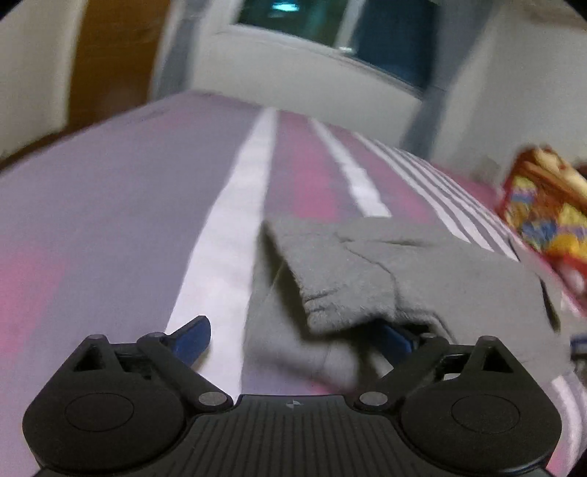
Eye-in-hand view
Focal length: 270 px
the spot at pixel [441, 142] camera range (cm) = 191
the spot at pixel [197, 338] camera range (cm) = 12
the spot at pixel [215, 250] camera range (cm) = 22
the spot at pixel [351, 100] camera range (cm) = 167
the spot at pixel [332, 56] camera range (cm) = 147
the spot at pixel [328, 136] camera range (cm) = 80
